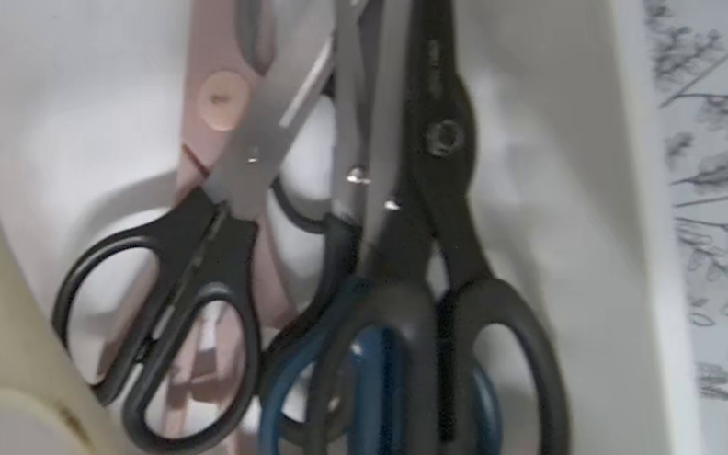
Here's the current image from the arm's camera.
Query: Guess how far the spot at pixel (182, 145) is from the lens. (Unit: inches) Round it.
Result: Roughly 7in from the viewpoint.
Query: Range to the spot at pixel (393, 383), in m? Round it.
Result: Looks like 0.18m.
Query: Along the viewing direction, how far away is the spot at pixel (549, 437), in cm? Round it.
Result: Roughly 19cm.
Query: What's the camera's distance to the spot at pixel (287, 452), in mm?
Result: I'd estimate 189mm.
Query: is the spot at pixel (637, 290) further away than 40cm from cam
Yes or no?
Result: No
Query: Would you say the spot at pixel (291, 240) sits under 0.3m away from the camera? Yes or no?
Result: Yes
